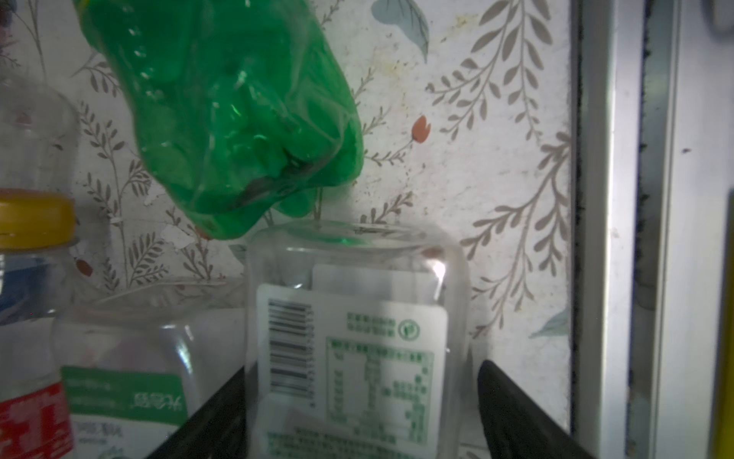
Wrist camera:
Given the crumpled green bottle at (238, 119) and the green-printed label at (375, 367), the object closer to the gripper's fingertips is the green-printed label.
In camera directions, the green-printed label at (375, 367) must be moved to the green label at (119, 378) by 8.4 centimeters left, 1.2 centimeters down and 1.7 centimeters forward.
